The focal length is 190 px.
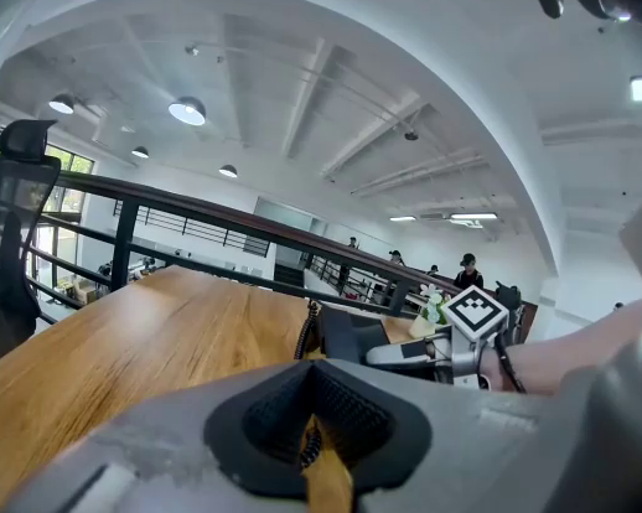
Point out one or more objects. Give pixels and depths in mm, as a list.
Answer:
- telephone (348,333): 253 mm

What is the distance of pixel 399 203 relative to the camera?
5.87m

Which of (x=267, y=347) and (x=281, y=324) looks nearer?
(x=267, y=347)

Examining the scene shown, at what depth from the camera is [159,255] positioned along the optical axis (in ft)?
1.84

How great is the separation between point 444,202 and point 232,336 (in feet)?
19.13

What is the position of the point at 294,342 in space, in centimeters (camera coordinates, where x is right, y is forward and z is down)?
(-5.2, 35.0, 17.3)

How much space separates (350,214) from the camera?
5835mm

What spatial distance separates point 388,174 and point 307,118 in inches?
97.94

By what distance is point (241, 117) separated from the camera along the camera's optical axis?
12.102 ft

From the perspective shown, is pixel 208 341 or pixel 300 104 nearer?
pixel 208 341

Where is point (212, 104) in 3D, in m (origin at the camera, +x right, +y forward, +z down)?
(-2.349, 3.148, -3.472)

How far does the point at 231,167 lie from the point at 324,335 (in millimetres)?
5285

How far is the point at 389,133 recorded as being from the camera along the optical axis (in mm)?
3262

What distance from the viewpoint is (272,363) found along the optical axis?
0.26m

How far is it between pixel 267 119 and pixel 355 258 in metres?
4.62

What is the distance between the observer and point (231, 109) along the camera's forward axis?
3331 millimetres

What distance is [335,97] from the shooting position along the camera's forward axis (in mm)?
2863

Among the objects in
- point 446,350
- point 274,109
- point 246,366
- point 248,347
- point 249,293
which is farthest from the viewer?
point 274,109
